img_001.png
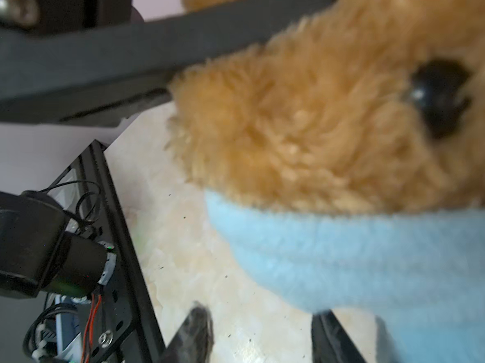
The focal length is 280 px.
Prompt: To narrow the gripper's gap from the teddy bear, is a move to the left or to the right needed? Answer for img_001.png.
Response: right

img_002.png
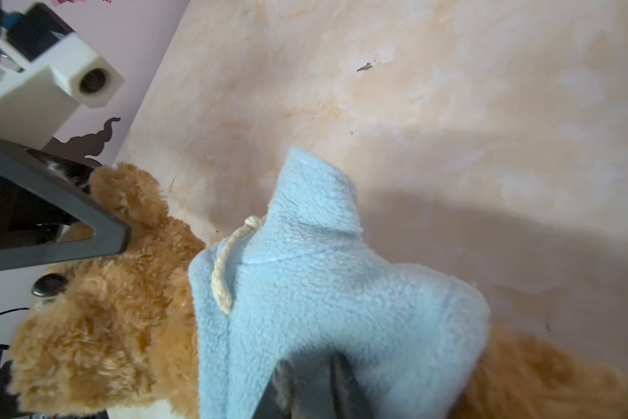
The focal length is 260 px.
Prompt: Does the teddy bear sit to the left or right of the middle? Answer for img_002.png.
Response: left

